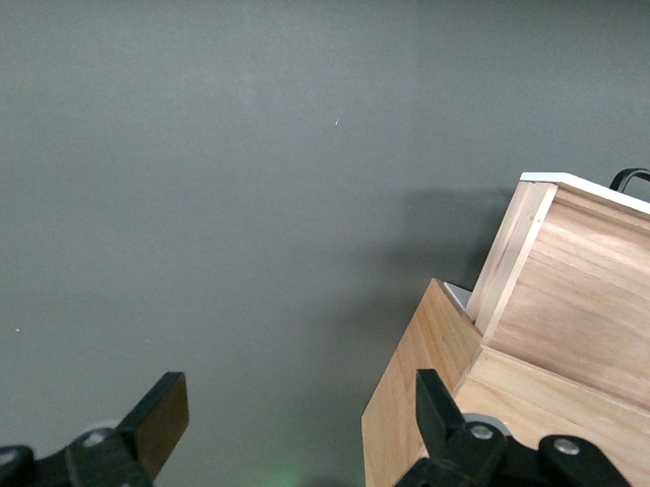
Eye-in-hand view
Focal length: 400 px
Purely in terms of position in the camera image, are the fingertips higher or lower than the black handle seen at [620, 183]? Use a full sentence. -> In the camera image, the fingertips appear lower than the black handle seen at [620, 183].
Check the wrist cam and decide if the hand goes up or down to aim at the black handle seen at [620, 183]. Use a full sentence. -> Seen from the hand camera, aiming at the black handle seen at [620, 183] calls for a shift up.
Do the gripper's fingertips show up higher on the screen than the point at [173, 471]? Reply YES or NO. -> YES.
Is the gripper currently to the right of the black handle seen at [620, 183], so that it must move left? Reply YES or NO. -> NO
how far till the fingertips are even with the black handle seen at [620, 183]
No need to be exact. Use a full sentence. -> Counting only the direction the gripper points, the black handle seen at [620, 183] is ahead of the jaw tips by 226 mm.
